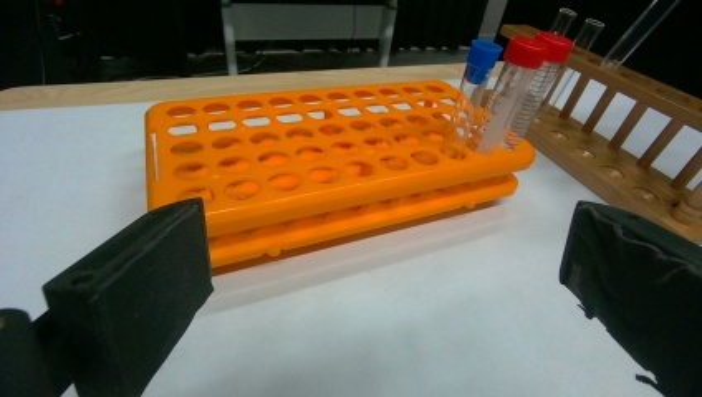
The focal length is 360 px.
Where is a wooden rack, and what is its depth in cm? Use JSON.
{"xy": [620, 176], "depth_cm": 30.2}
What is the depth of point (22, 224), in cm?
21.3
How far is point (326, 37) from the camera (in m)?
1.696
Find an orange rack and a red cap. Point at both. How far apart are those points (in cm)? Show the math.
Orange rack: pixel (315, 166), depth ≈ 20.7 cm
Red cap: pixel (525, 53), depth ≈ 19.0 cm
Difference in the image plane ≈ 12.7 cm
Depth difference = 20.7 − 19.0 = 1.7 cm
Straight-line distance = √(difference in the image plane² + depth difference²) = √(12.7² + 1.7²) = 12.8 cm
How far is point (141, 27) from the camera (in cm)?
148.3
